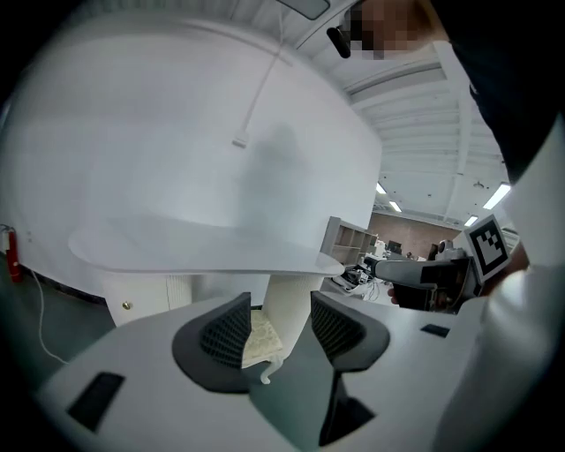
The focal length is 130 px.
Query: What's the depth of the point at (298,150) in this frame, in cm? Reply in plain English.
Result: The camera is separated from the point at (298,150) by 102.1 cm.
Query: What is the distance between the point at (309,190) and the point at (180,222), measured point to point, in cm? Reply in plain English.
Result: distance from the point at (309,190) to the point at (180,222) is roughly 102.2 cm
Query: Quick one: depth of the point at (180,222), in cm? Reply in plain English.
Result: Along the camera's viewing axis, the point at (180,222) is 68.0 cm out.
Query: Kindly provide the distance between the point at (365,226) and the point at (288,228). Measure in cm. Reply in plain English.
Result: The direct distance between the point at (365,226) and the point at (288,228) works out to 143.8 cm.
